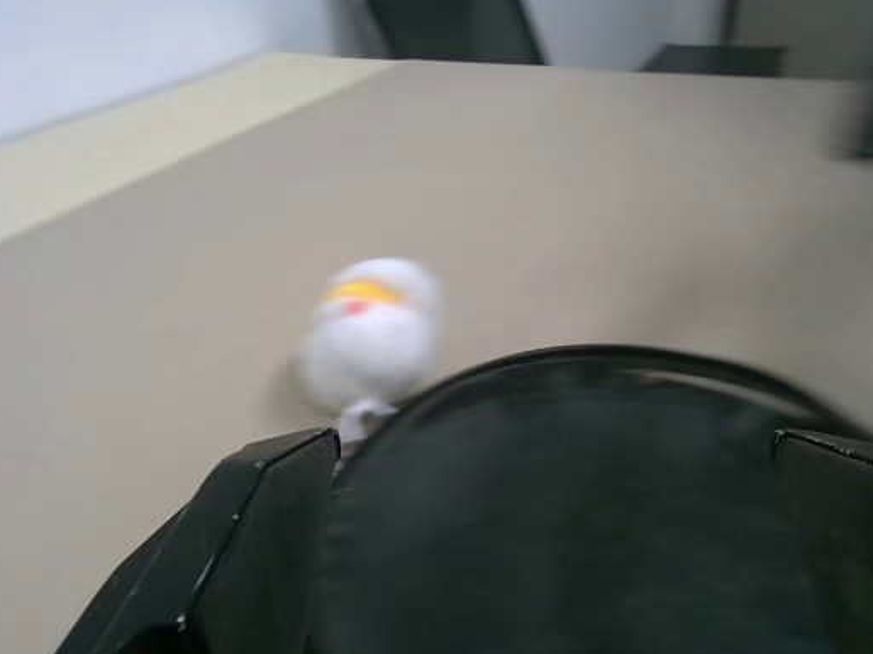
teleop here, will the small white plush duck charm seen at (370, 344) fit between the pads at 2 cm open?
no
Along whichever side is longest, how long is the small white plush duck charm seen at (370, 344)? Answer in centimetres. A rough figure will do. Tell me briefly.
Around 7 cm long.
